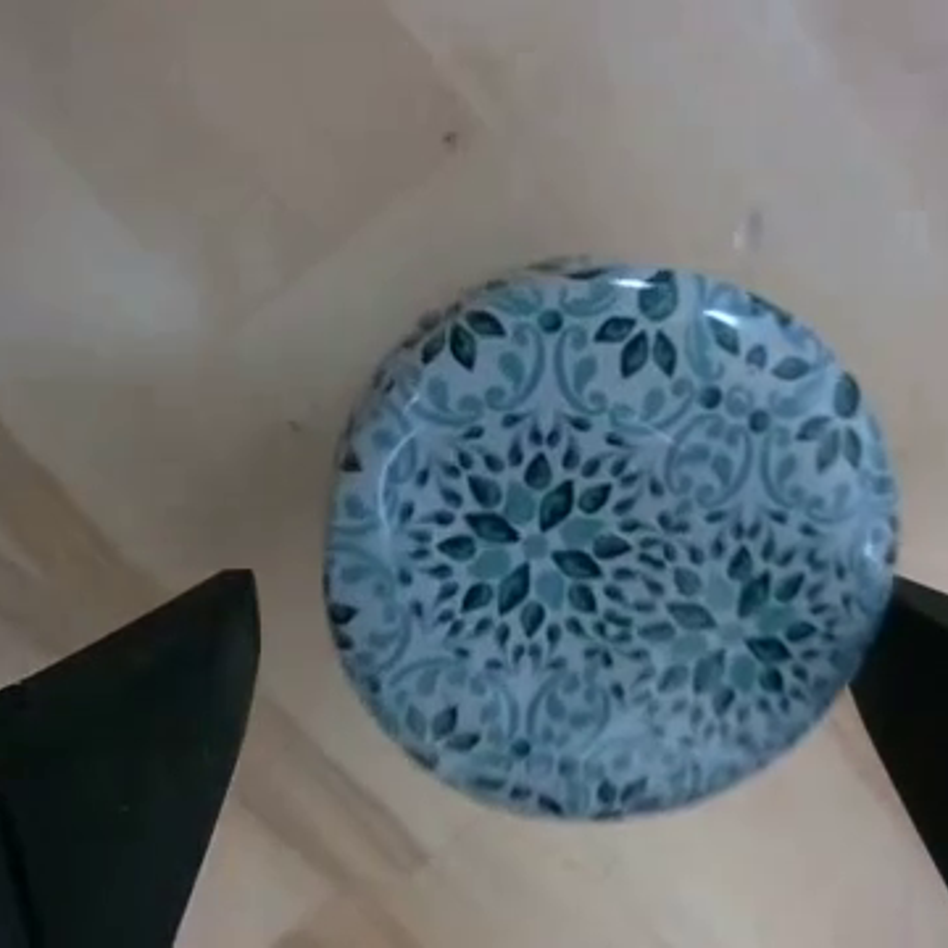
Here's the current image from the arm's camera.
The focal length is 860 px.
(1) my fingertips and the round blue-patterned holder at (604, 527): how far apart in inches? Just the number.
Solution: 1.0
